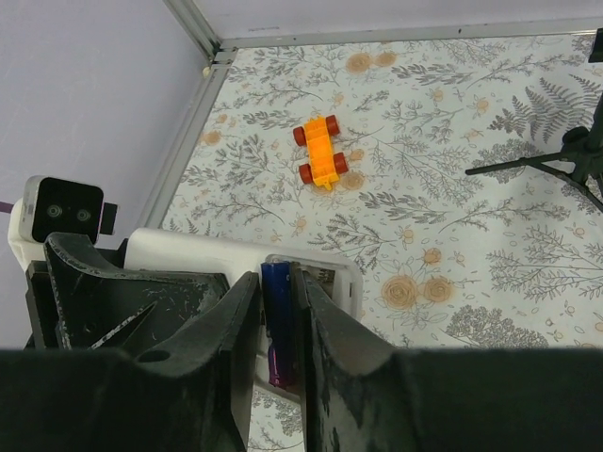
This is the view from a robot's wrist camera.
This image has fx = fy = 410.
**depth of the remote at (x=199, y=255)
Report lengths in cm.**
17.3 cm

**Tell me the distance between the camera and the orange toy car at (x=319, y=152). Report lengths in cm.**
55.2 cm

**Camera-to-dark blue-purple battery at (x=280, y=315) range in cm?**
13.6 cm

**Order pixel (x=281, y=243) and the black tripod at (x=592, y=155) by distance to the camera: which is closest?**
the black tripod at (x=592, y=155)

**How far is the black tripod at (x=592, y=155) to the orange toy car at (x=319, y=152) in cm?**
29.6 cm

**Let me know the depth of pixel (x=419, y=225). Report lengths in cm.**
49.0 cm

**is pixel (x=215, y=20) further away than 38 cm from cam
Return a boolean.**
true

